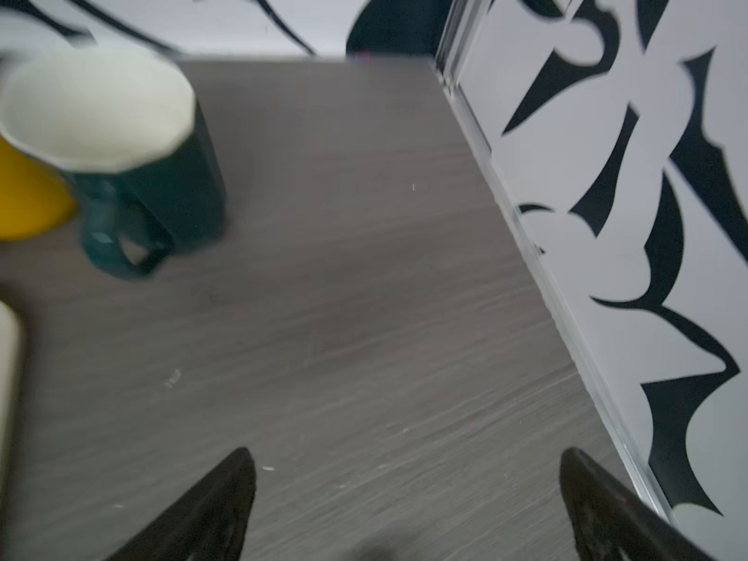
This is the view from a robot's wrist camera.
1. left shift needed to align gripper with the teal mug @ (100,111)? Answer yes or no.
Yes
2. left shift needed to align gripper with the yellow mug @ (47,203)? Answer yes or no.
Yes
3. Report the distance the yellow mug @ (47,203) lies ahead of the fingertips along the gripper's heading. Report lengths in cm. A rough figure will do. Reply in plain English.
Projected onto the approach axis, the distance from the fingertips to the yellow mug @ (47,203) comes to 16cm.
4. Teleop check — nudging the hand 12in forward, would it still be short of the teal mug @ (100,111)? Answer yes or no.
No
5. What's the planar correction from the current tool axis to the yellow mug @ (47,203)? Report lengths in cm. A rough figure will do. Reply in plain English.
The in-plane displacement from the gripper axis to the yellow mug @ (47,203) amounts to 25cm to the left and 4cm up.
